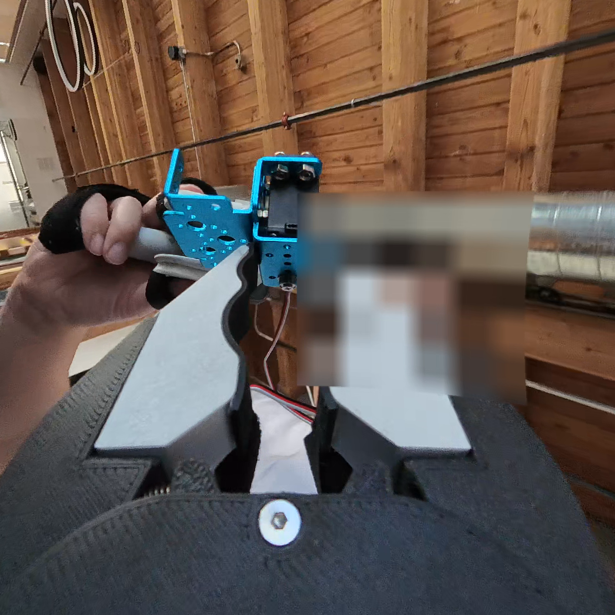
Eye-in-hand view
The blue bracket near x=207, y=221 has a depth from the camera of 14 cm.
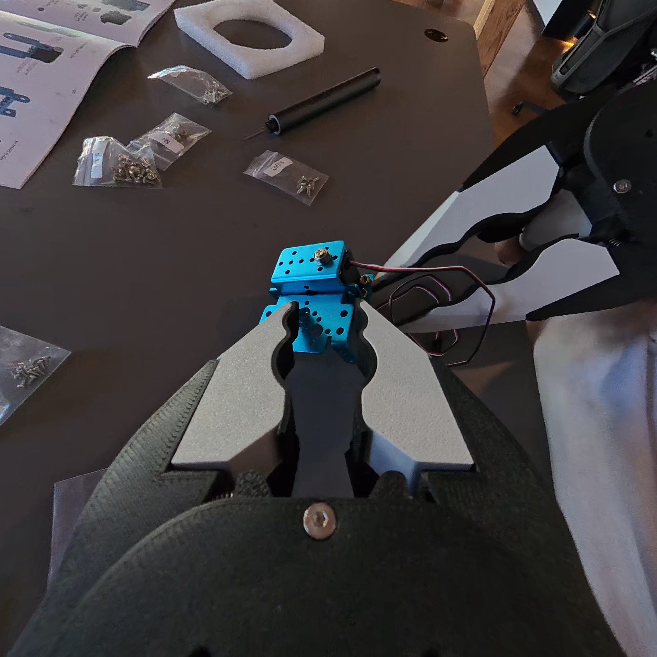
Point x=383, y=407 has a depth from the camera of 8 cm.
